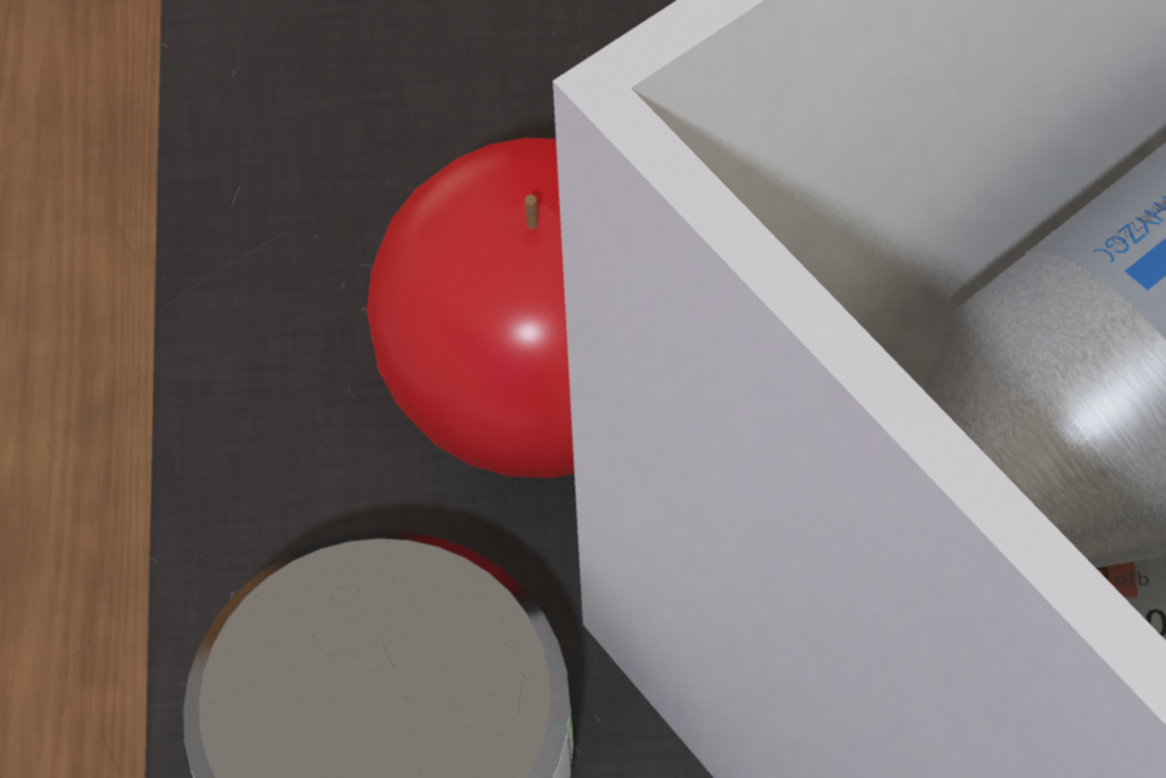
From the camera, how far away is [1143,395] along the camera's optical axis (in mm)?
545

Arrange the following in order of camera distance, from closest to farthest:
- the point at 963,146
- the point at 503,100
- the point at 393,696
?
1. the point at 963,146
2. the point at 393,696
3. the point at 503,100

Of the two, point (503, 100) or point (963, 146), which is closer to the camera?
point (963, 146)

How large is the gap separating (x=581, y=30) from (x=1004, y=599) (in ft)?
1.116

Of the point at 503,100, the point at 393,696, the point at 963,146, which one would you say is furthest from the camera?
the point at 503,100

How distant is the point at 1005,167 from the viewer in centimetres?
57.9

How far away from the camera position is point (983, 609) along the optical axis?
425 millimetres

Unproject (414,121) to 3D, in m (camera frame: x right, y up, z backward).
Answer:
(-0.044, 0.070, -0.711)

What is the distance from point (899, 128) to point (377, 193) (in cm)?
20.6

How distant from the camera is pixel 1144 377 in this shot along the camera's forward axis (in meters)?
0.546

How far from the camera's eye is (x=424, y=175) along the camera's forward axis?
703mm

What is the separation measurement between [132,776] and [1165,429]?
1086 millimetres

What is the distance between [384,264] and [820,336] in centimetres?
21.8

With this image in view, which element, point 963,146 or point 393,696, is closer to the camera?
point 963,146

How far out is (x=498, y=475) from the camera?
66.0cm

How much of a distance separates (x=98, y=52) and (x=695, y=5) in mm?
1385

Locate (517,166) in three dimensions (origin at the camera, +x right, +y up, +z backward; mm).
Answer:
(-15, 51, -619)

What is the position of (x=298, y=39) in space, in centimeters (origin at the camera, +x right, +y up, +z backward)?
(-7.6, 9.3, -72.4)

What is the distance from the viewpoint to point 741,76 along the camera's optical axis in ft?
1.542

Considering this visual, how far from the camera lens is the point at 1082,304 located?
0.553 meters

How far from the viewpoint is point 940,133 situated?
544 mm

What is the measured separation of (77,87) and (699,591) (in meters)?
1.301
